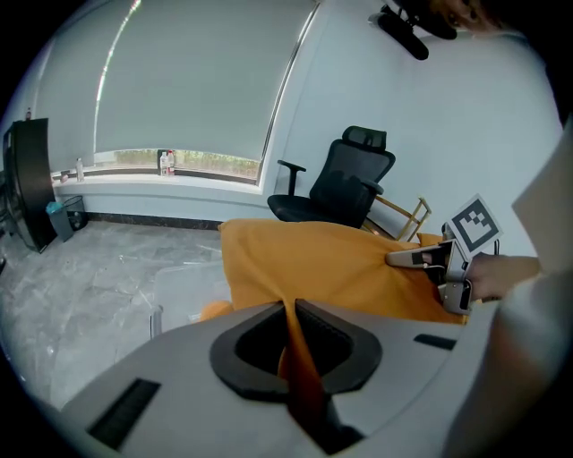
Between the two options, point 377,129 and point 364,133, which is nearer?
point 364,133

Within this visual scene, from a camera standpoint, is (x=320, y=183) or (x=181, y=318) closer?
(x=181, y=318)

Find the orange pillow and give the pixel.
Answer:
(304, 268)

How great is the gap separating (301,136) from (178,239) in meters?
1.222

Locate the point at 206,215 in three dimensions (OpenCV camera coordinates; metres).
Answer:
(-0.670, -0.121, 1.007)

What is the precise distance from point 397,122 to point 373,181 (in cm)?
85.3

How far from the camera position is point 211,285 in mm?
689

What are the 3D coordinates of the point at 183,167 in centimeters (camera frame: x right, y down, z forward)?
(-95.2, -56.3, 98.2)

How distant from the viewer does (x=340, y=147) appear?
3.120 feet

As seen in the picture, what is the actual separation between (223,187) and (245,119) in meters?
0.560

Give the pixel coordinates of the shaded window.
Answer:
(180,89)

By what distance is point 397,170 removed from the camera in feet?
3.175

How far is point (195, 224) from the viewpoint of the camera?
1.022 meters

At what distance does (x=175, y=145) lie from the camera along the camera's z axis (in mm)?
769

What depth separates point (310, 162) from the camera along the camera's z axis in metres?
1.026

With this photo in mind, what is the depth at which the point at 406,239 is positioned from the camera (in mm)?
871

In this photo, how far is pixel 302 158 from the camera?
3.265ft

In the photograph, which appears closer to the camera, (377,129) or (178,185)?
(178,185)

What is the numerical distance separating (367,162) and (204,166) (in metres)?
1.344
